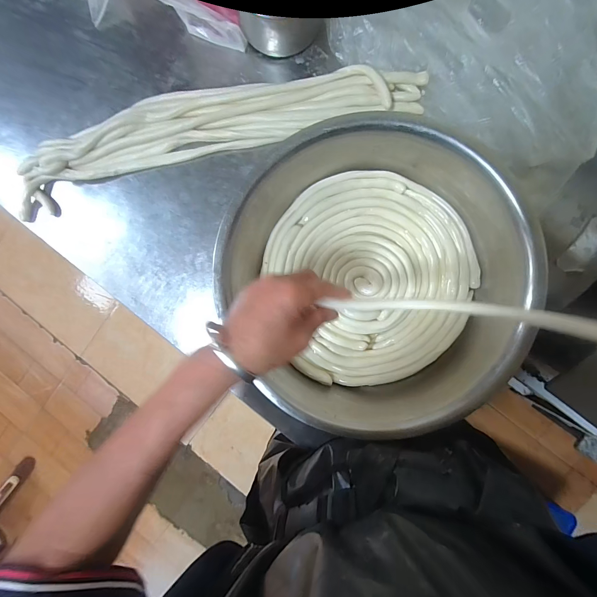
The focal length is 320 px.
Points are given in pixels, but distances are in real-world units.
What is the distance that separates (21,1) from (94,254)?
439 millimetres

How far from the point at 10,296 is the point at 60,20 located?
52.84 inches

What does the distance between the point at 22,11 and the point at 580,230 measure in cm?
97.3

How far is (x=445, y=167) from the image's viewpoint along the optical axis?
1.347ft

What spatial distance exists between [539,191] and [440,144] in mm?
209

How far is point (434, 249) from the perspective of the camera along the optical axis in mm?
420

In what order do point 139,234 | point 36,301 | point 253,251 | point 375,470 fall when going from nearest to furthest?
point 375,470, point 253,251, point 139,234, point 36,301

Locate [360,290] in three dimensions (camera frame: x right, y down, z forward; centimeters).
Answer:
(7.9, -1.0, 41.4)

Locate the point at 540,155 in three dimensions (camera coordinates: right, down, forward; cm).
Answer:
(32.4, -19.2, 43.2)

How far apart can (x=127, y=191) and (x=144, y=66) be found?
20.7 centimetres

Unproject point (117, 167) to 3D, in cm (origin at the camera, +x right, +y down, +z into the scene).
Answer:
(-28.0, -20.3, 49.8)

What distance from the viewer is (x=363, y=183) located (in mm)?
424

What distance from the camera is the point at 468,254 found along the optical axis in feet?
1.351

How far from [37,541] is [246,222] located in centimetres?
34.1

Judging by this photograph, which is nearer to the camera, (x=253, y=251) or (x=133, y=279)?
(x=253, y=251)

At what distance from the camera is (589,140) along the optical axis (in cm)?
42.9

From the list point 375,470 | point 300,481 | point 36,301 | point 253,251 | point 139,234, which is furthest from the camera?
point 36,301

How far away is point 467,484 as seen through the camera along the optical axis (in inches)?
11.80

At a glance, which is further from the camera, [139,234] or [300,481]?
[139,234]

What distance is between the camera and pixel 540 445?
4.047ft

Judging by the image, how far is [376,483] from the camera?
0.975 feet

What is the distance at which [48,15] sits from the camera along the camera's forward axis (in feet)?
1.730
